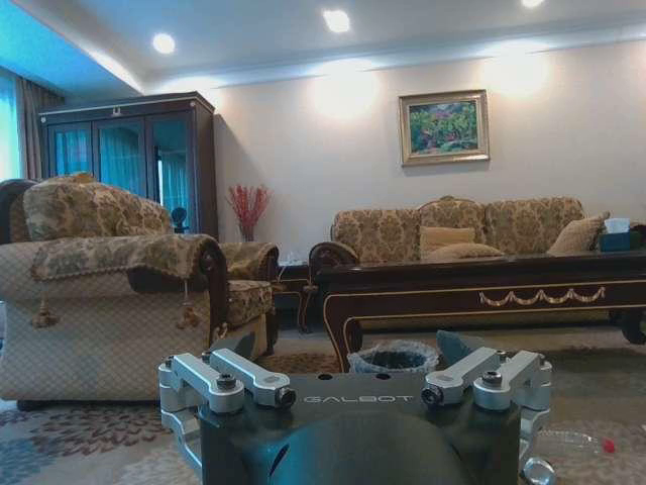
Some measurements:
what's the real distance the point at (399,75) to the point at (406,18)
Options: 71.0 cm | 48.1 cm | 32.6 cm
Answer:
48.1 cm
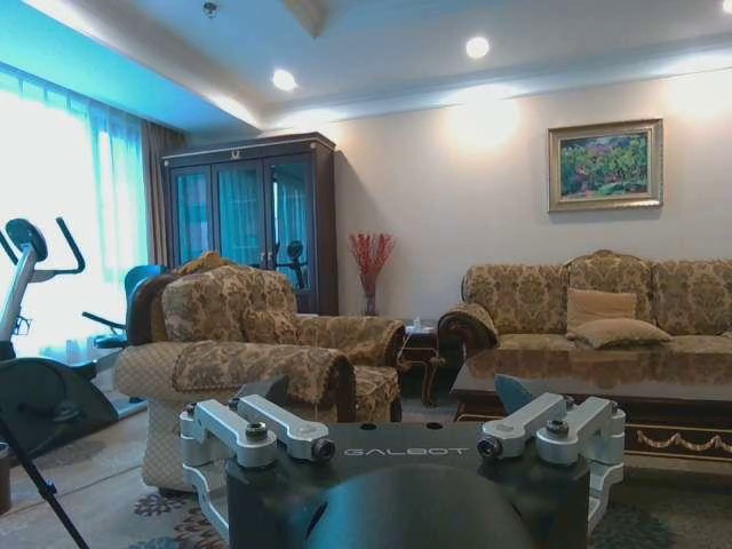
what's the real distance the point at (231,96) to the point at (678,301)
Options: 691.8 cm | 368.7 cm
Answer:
368.7 cm
